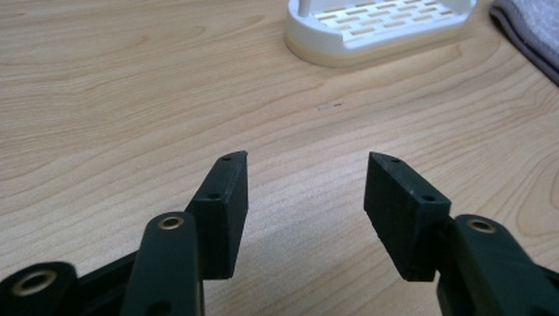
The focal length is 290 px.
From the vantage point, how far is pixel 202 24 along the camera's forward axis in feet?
0.73

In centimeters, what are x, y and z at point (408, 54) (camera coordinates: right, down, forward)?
(9.8, -8.0, 21.8)

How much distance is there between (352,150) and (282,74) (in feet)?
0.24

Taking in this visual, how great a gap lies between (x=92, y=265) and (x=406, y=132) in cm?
16.9

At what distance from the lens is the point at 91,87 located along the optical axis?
17.1 centimetres

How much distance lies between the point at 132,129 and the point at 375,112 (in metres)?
0.14

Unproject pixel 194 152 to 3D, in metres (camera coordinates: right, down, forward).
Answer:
(-0.044, -0.003, 0.149)

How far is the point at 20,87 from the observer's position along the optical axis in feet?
0.55

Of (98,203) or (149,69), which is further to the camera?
(149,69)

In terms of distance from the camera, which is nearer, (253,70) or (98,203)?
(98,203)

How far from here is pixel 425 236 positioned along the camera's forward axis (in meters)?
0.07

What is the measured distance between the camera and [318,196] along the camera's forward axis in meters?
0.14

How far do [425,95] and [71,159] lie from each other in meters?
0.21

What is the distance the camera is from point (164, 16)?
0.23 m

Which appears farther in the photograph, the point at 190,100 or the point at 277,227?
the point at 190,100

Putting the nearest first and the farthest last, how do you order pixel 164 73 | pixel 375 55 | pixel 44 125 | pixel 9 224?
1. pixel 9 224
2. pixel 44 125
3. pixel 164 73
4. pixel 375 55

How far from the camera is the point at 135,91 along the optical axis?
0.564 ft

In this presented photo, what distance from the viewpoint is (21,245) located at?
11.4 cm

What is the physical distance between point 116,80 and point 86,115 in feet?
0.10

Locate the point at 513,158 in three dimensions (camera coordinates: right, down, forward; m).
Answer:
(0.134, 0.000, 0.162)

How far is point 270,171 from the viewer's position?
14.5cm

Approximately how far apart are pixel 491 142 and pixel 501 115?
31 millimetres

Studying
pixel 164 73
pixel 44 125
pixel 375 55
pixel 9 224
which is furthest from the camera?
pixel 375 55
